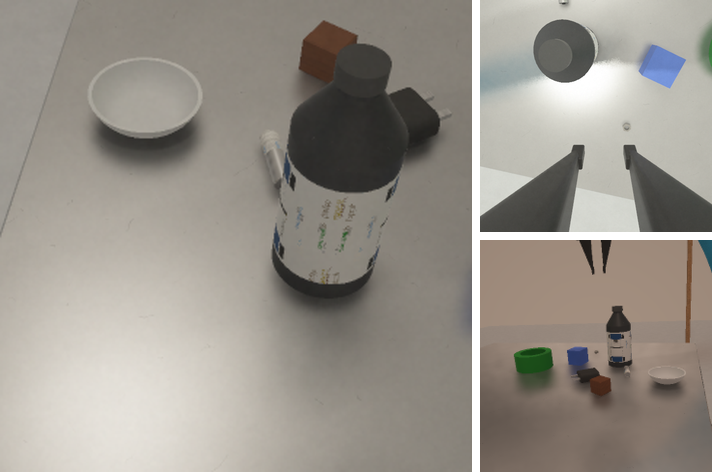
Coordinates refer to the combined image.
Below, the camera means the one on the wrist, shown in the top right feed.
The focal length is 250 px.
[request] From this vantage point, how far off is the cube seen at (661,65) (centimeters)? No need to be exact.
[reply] Roughly 34 cm.
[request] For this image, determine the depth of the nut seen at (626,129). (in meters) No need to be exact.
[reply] Maybe 0.42 m.
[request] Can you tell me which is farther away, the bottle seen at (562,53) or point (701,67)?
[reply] Farther: point (701,67)
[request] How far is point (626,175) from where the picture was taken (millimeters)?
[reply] Looks like 454 mm.
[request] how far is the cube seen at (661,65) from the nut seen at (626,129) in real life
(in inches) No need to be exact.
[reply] Just about 5 in.
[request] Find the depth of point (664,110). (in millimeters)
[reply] The depth is 411 mm.
